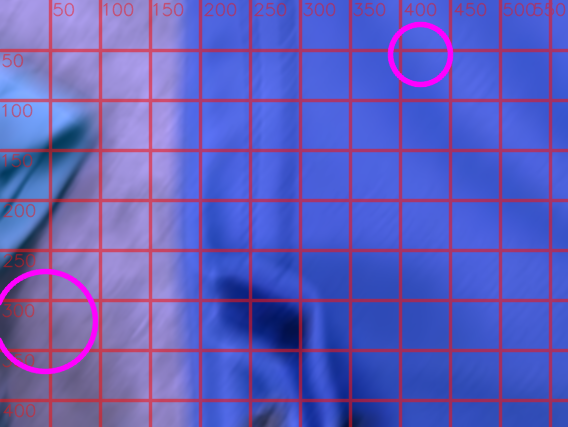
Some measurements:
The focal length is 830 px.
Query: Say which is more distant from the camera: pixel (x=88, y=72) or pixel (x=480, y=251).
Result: pixel (x=88, y=72)
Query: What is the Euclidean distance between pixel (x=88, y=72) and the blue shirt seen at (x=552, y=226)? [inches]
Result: approx. 3.7 inches
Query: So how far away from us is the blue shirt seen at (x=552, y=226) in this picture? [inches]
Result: approx. 5.6 inches
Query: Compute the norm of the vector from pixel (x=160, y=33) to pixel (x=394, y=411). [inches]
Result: approx. 3.4 inches
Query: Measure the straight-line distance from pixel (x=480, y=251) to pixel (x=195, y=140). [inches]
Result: approx. 2.2 inches
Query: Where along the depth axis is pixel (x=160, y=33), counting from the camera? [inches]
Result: approx. 6.6 inches
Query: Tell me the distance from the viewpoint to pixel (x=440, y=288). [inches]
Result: approx. 5.6 inches
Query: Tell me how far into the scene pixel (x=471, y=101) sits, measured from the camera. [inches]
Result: approx. 5.8 inches
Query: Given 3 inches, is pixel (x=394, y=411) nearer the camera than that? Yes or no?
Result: no
